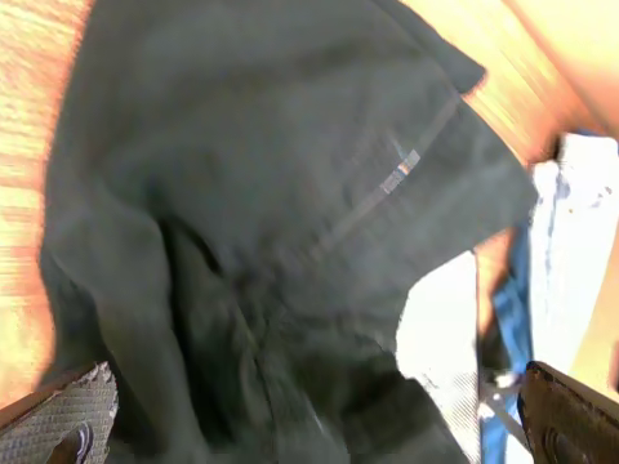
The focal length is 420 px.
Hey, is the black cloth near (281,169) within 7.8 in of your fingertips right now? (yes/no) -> yes
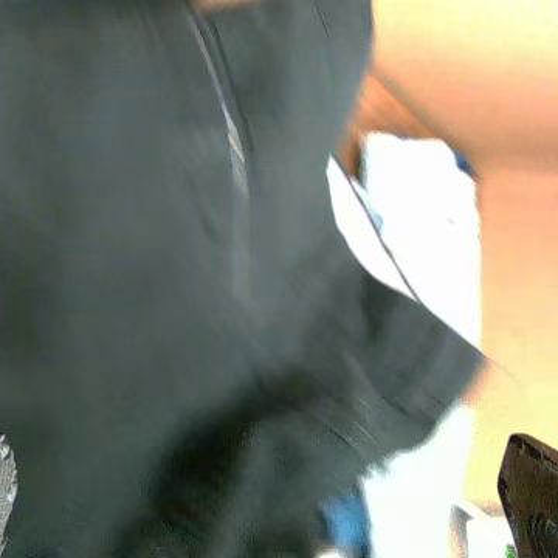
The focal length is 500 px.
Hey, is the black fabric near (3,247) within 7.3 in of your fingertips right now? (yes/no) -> yes
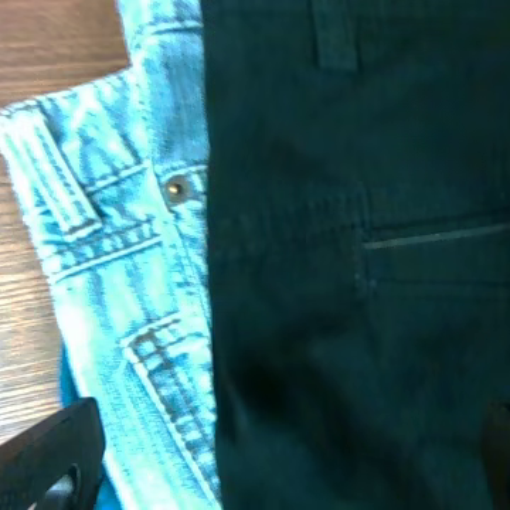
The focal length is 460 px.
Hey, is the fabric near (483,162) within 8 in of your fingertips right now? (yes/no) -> yes
